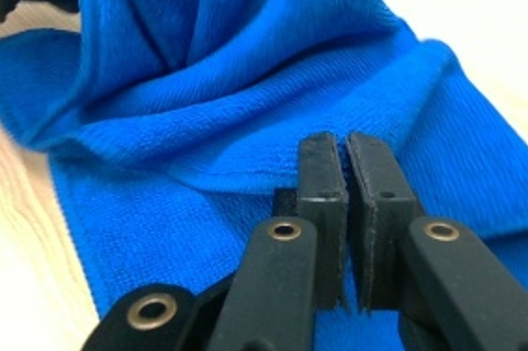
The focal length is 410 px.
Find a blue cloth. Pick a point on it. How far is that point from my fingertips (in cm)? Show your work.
Where the fingertips would meet: pixel (337, 163), depth ~ 11.2 cm
Blue cloth: pixel (243, 51), depth ~ 15.9 cm
Ahead = object depth - fingertip depth = 15.9 - 11.2 = 4.7 cm
Right of the fingertips ~ -3.3 cm
Down from the fingertips ~ -4.1 cm
Total distance = sqrt(ahead**2 + right**2 + down**2) = sqrt(4.7**2 + (-3.3)**2 + (-4.1)**2) = 7.1 cm
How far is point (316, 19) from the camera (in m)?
0.157
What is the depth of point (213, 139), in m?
0.153
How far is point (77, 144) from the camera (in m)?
0.150
